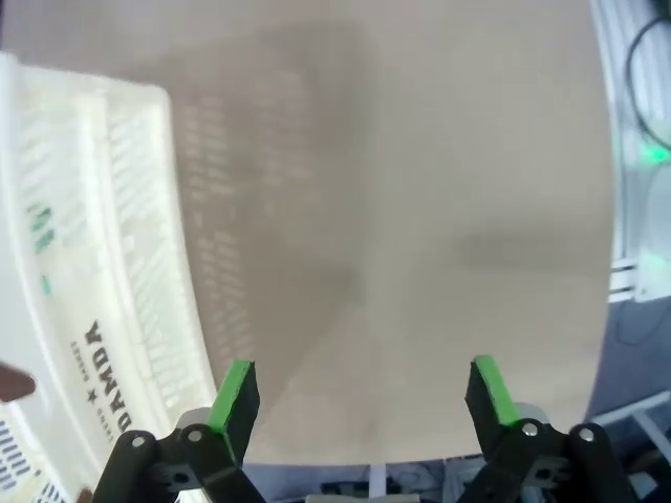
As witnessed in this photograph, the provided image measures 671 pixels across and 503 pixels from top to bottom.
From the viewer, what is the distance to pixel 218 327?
0.314 metres

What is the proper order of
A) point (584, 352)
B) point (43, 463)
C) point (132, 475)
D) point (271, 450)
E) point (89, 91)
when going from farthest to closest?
point (271, 450), point (584, 352), point (89, 91), point (43, 463), point (132, 475)

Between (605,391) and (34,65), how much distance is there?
6.317 feet

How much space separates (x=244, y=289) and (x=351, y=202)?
4.37 inches

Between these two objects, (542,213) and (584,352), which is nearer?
(542,213)

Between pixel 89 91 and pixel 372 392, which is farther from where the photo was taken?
pixel 372 392

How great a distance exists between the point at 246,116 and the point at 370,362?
0.218 m

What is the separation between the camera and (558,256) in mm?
268

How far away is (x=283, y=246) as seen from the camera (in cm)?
28.9

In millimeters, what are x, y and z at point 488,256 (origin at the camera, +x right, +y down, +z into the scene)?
(117, -1, 274)

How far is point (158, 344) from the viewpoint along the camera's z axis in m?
0.251

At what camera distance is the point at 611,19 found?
30.5 cm

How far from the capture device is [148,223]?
24.9 cm

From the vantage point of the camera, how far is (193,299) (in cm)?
30.5

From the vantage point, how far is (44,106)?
0.141 metres

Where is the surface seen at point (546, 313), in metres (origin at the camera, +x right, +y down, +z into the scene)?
(0.177, 0.046, 0.281)

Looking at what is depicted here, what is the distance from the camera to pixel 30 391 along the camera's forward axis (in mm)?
126

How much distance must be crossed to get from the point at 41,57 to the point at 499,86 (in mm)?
427

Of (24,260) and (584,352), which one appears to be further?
(584,352)

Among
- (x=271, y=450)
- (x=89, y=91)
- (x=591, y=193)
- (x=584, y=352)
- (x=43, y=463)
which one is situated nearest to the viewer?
(x=43, y=463)

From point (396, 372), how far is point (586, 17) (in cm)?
34.1

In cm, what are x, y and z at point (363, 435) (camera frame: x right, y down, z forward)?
(2.7, 16.6, 33.0)

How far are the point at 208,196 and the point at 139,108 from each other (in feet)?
0.288
